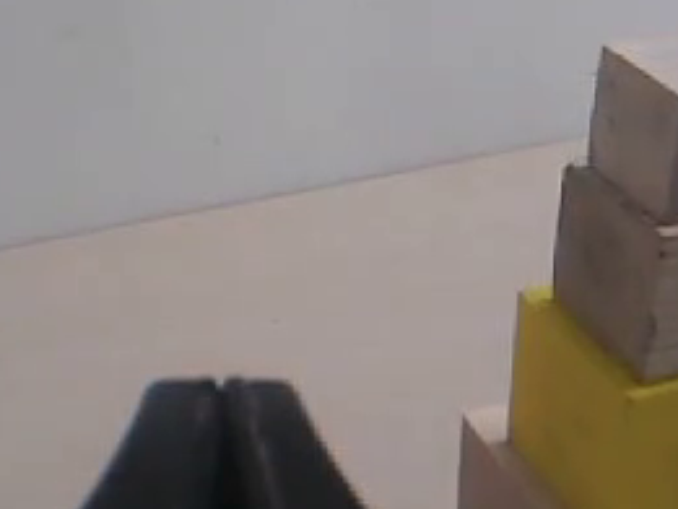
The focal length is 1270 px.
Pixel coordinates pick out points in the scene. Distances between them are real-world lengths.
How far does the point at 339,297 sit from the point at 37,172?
0.577ft

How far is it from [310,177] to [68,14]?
0.600 feet

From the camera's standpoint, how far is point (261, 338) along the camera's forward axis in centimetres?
63.5

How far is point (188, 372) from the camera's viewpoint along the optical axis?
2.005 ft

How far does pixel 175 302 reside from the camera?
2.166ft

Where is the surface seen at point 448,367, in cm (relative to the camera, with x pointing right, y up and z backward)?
(5.1, -5.2, -61.7)

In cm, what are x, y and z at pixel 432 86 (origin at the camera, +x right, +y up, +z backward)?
(5.5, 9.8, -75.1)

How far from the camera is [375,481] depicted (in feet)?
1.803

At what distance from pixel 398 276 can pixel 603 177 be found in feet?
1.019

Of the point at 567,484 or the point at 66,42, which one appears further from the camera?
the point at 66,42

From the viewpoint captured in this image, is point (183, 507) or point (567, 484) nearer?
point (183, 507)

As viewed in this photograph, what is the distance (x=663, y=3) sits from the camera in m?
0.787

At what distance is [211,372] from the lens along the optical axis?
0.611 meters

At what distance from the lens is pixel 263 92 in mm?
708

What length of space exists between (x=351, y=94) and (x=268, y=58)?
5.9 cm

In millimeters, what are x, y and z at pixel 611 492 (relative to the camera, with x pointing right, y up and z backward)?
(79, -69, -394)

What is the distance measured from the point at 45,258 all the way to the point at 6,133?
7.6 centimetres

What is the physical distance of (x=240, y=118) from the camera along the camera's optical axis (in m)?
0.711

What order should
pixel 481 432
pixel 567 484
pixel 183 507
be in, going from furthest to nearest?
pixel 481 432, pixel 567 484, pixel 183 507

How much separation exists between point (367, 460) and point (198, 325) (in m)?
0.127

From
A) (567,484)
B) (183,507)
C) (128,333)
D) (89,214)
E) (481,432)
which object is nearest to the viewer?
(183,507)

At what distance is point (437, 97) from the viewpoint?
29.80 inches
